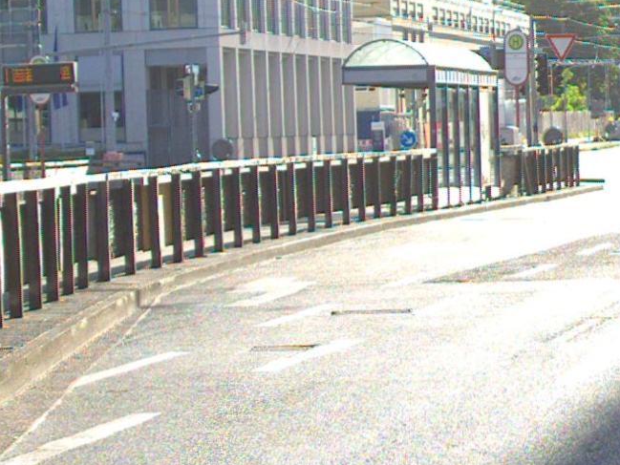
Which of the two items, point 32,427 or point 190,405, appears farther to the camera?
point 190,405

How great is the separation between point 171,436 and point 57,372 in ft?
12.4

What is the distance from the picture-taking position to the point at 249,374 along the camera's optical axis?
19.6 meters

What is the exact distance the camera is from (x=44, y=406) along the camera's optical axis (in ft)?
58.5

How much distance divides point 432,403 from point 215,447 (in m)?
2.30

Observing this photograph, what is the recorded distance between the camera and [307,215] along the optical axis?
42.9m

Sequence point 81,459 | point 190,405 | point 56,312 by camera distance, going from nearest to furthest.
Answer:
point 81,459 < point 190,405 < point 56,312

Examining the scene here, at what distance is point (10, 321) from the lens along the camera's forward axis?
22273 millimetres

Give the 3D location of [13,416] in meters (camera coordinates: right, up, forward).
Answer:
(-1.54, -0.95, 17.16)

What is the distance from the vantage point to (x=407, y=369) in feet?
63.9

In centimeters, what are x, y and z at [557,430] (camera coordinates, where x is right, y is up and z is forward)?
(119, -95, 1579)

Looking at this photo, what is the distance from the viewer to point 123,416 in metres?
17.0

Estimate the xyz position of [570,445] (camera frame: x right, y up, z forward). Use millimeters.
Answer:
(1200, -975, 15062)

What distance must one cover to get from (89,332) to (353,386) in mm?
3843

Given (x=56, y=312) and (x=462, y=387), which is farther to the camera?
(x=56, y=312)

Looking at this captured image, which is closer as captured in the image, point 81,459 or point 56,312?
point 81,459

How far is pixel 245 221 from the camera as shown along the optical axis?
38646 mm

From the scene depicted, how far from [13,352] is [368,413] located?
3.33 metres

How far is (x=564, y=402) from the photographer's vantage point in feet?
56.3

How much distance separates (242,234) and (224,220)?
4.57ft

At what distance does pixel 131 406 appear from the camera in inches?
692

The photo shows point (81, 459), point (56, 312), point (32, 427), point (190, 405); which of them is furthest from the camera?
point (56, 312)

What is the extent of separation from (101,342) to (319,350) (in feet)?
6.04
